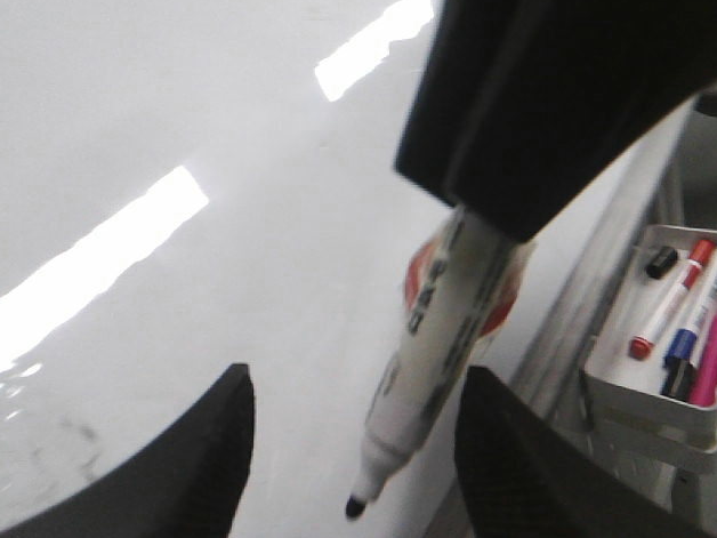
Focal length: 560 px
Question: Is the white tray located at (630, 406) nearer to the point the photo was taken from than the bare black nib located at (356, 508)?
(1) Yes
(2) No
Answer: 2

